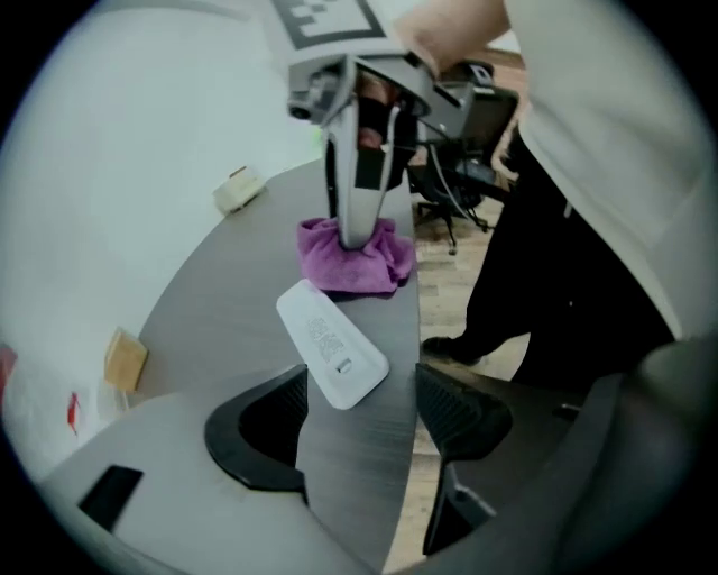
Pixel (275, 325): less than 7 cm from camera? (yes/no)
no
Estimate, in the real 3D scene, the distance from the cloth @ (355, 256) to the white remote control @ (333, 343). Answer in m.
0.073
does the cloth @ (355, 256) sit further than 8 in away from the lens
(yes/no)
no
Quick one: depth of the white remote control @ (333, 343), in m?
0.132
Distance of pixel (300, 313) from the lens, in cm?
15.7
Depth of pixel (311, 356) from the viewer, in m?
0.130
